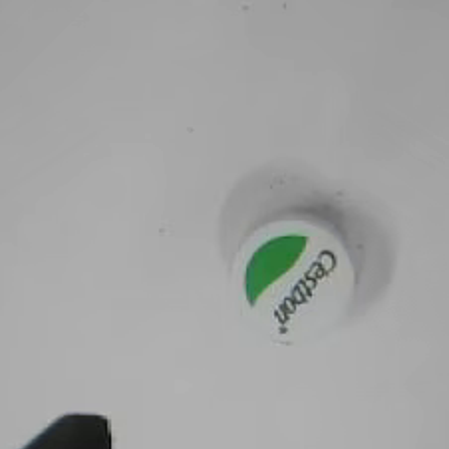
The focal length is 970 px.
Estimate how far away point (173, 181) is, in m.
0.240
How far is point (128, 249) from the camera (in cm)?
24.3
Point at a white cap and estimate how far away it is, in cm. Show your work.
Position in the image: (293, 267)
Edges: (270, 222), (318, 334)
Size in the image = √((318 − 270)² + (334 − 222)²) = 122 px
Physical size ≈ 3.0 cm
Distance from the camera = focal length × physical size / size in the image = 970 × 3.0 / 122 = 23.9 cm
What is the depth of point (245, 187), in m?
0.241
